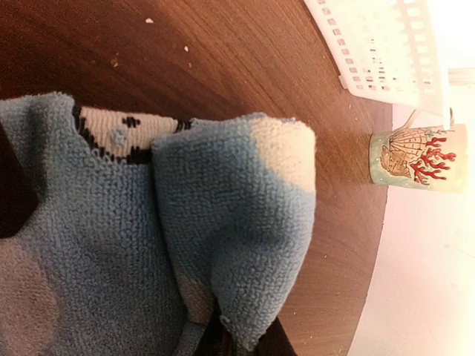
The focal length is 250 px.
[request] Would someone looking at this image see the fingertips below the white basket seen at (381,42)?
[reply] Yes.
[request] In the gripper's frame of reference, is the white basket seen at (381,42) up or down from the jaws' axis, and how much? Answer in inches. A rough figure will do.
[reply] 5 in up.
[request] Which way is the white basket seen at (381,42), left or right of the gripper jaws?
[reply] Right.
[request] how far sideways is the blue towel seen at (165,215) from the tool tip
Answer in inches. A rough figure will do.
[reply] 1 in left.
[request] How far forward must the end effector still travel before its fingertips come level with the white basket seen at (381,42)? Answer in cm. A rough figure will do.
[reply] 13 cm.
